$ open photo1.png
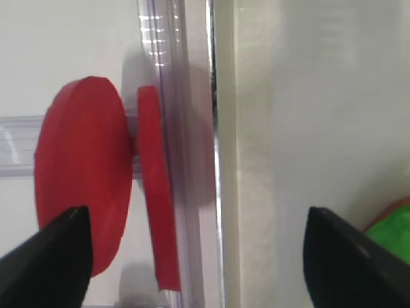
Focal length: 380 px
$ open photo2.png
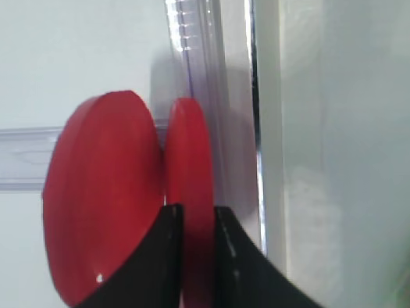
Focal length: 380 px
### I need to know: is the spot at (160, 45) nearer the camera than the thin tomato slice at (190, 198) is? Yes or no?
no

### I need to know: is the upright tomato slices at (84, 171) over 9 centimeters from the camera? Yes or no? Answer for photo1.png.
yes

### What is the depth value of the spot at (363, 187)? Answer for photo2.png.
Approximately 17.3 centimeters.

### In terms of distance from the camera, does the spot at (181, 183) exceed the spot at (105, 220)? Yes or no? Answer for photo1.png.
yes

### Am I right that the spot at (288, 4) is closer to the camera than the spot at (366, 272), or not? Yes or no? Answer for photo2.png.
yes

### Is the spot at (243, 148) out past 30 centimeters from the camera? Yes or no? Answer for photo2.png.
no

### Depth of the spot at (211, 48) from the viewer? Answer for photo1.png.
Its depth is about 18.3 centimeters.

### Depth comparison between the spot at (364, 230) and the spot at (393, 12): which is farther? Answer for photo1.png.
My answer is the spot at (364, 230).

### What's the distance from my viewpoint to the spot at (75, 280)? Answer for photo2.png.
11.0 centimeters from the camera.

